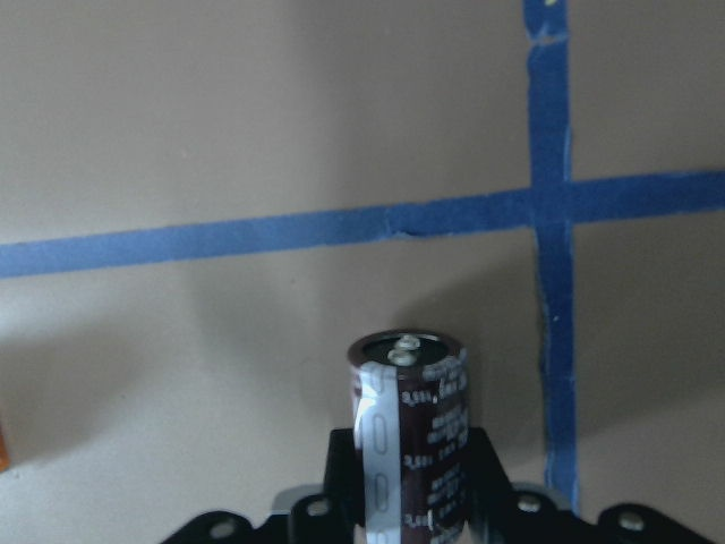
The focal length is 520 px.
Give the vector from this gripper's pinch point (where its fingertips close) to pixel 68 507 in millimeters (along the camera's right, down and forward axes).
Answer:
(-114, 22, 17)

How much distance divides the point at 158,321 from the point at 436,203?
8.8cm

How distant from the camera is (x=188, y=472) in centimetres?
16.9

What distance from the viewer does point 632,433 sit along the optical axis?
0.492ft

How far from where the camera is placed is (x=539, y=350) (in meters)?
0.146

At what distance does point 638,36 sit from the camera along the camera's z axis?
0.403ft

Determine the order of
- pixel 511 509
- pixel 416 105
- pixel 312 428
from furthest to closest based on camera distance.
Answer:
pixel 312 428, pixel 416 105, pixel 511 509

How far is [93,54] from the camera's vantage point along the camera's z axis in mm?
136

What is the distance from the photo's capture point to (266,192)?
14.1 cm

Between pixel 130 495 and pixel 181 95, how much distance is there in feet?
0.425

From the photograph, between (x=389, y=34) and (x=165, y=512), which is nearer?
(x=389, y=34)

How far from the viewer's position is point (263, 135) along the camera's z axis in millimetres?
137

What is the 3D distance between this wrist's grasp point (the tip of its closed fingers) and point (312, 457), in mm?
29

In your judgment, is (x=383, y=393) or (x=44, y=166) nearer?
(x=383, y=393)

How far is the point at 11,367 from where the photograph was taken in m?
0.164

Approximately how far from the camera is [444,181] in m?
0.136

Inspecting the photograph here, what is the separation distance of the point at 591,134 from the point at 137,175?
120 millimetres

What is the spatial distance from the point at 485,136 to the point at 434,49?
25 mm

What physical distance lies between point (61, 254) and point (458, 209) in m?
0.114

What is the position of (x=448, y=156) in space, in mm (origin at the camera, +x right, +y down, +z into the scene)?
(21, -29, 134)

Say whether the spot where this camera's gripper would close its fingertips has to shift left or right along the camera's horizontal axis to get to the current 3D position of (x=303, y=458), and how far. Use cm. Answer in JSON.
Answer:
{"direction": "left", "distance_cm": 3.2}

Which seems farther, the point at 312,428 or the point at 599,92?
the point at 312,428

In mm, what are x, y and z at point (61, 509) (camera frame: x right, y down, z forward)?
(-104, 81, 178)

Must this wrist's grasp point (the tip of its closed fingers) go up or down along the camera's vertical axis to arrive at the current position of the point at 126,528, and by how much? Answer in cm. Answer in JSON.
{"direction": "down", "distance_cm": 2.9}

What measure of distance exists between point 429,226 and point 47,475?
0.152m

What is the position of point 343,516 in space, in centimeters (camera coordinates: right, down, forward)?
(-0.5, 5.2, 11.1)

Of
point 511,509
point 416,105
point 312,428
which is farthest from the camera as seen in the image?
point 312,428
